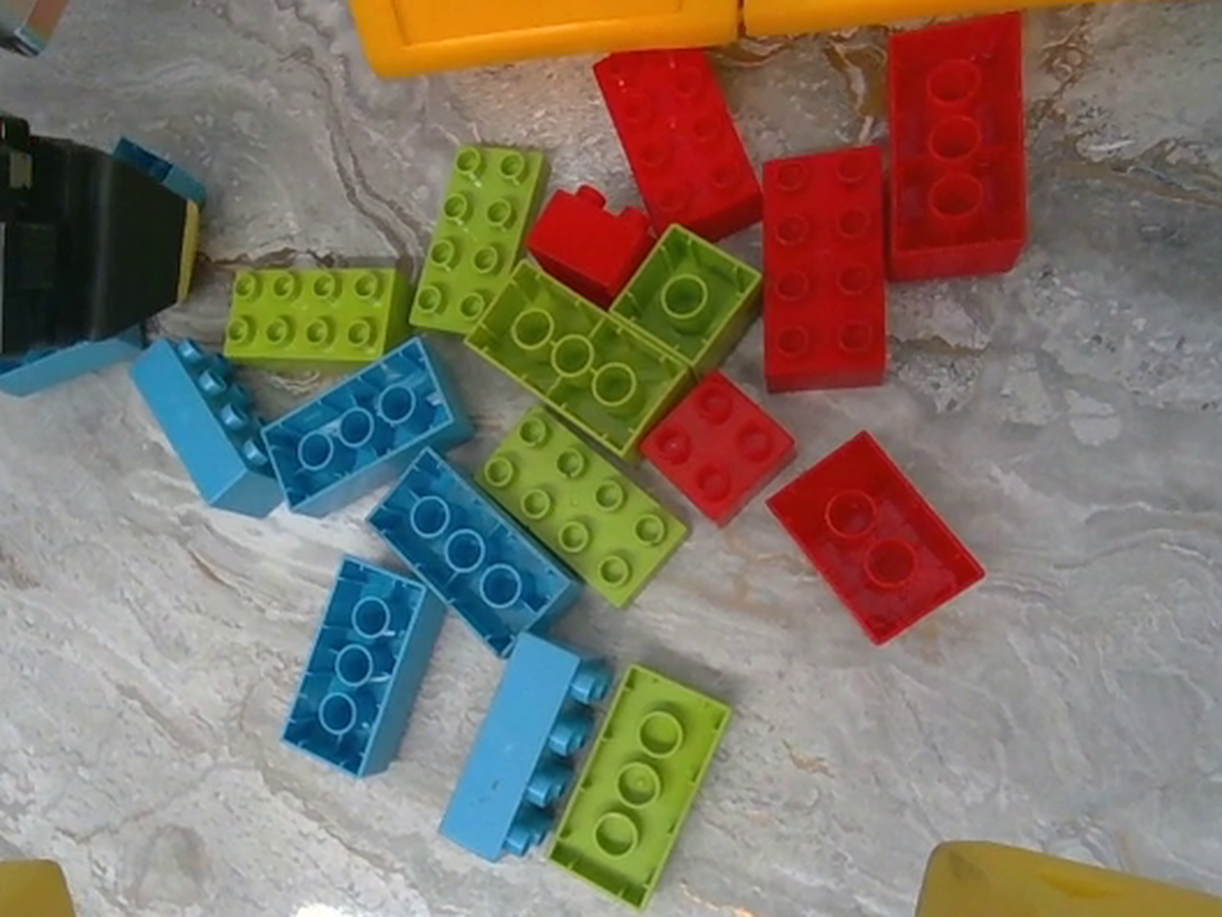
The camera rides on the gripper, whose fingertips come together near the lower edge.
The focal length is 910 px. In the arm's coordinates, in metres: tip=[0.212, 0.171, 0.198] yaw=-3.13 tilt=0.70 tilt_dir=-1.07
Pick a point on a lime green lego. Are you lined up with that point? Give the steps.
Lime green lego: at (664, 726)
Going straight down, the gripper lands at: (727, 764)
Gap right in the picture ≈ -0.017 m
Gap up in the picture ≈ 0.011 m
Picture right, in the arm's axes = (cos(yaw), sin(yaw)) = (cos(-3.13), sin(-3.13)) = (-1.000, -0.012)
Picture up, in the arm's axes = (-sin(yaw), cos(yaw)) = (0.012, -1.000)
Move = gap right · picture right + gap up · picture up = -0.017 · (-1.000, -0.012) + 0.011 · (0.012, -1.000) = (0.017, -0.011) m
Goal = tip + move = (0.212, 0.171) + (0.017, -0.011) = (0.229, 0.160) m
Distance to move = √(0.017² + (-0.011)²) = 0.02025 m
Lined up (within 0.02 m)? 0.02025 ≥ 0.02, so no
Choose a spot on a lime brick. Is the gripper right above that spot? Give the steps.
Lime brick: at (495, 183)
Going straight down, the gripper lands at: (727, 764)
Gap right in the picture ≈ -0.062 m
Gap up in the picture ≈ 0.189 m
Picture right, in the arm's axes = (cos(yaw), sin(yaw)) = (cos(-3.13), sin(-3.13)) = (-1.000, -0.012)
Picture up, in the arm's axes = (-sin(yaw), cos(yaw)) = (0.012, -1.000)
Move = gap right · picture right + gap up · picture up = -0.062 · (-1.000, -0.012) + 0.189 · (0.012, -1.000) = (0.064, -0.188) m
Goal = tip + move = (0.212, 0.171) + (0.064, -0.188) = (0.276, -0.017) m
Distance to move = √(0.064² + (-0.188)²) = 0.199 m
Lined up (within 0.02 m)? 0.199 ≥ 0.02, so no
